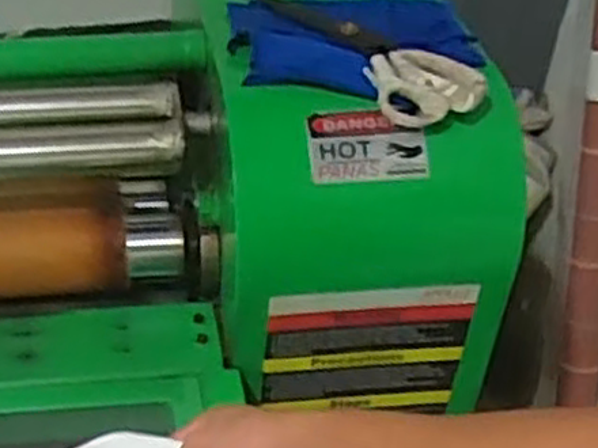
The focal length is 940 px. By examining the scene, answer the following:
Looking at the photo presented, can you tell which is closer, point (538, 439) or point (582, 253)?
point (538, 439)

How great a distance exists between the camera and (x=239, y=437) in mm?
657

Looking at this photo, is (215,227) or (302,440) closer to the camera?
(302,440)

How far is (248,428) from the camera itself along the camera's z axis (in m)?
0.657

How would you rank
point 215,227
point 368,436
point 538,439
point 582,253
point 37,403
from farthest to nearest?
1. point 582,253
2. point 215,227
3. point 37,403
4. point 368,436
5. point 538,439

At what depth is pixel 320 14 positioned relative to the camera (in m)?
0.967

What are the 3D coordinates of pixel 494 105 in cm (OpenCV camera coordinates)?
(17.6, -10.7, 90.8)

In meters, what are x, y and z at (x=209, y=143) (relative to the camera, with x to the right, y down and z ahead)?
(-0.091, -0.082, 0.973)

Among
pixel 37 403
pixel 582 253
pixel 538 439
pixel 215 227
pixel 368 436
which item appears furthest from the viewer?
pixel 582 253

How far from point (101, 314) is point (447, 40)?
1.431 ft

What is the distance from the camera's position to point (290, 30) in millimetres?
933

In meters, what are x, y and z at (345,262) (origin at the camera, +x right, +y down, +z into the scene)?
(0.046, 0.040, 0.964)

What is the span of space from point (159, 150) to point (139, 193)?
1.014 feet

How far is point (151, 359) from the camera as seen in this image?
924 mm

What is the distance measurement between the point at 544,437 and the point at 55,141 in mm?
576

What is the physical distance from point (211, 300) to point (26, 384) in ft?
0.707

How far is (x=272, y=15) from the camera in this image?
0.958 meters

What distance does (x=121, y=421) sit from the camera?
34.95 inches

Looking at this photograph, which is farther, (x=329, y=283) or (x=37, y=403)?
(x=329, y=283)

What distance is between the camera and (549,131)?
1876 mm

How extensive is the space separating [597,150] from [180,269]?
35.29 inches

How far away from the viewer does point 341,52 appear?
3.023 ft

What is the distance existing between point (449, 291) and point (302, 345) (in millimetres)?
150
